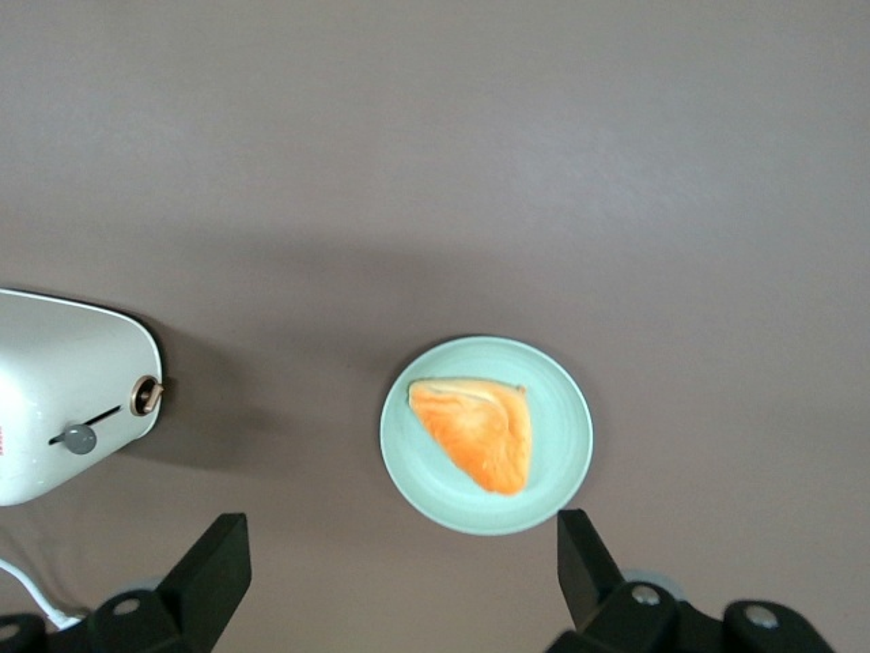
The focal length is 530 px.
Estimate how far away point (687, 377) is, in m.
0.486
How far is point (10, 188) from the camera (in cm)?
50.7
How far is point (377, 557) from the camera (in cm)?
55.8
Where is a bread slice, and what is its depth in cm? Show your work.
Pixel: (479, 418)
Edges: (431, 436), (530, 436)
Apparent span = 530 − 431 = 99 px
Physical span ≈ 9.3 cm
Depth = focal length × physical span ÷ apparent span = 530 × 9.3 ÷ 99 = 49.8 cm
